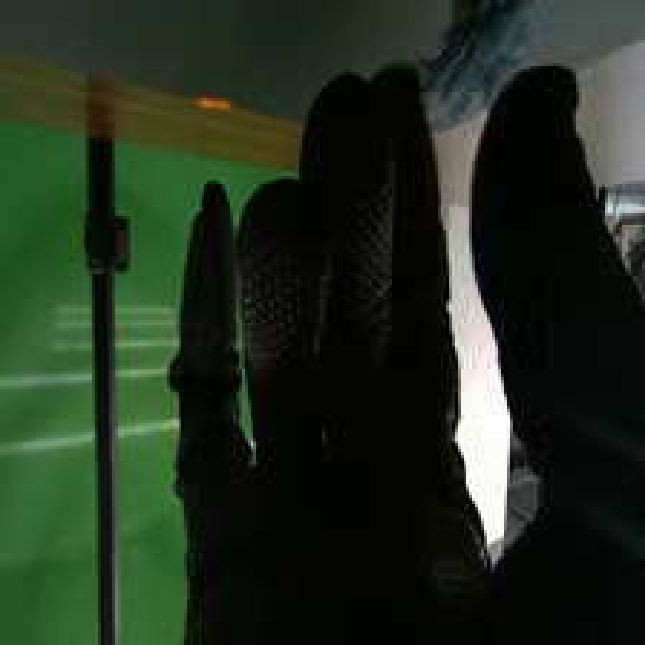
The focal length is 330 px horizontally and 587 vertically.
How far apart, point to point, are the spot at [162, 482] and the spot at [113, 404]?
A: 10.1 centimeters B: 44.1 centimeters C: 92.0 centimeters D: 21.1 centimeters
C
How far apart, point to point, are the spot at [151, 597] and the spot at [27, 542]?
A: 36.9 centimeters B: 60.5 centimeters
A
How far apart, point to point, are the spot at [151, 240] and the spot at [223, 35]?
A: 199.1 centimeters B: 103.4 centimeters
B
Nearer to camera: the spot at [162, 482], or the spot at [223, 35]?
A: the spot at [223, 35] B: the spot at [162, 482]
A
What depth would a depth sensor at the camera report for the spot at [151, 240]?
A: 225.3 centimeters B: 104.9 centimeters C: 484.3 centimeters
B
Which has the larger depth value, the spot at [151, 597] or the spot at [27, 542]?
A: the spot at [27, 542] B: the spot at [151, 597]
B
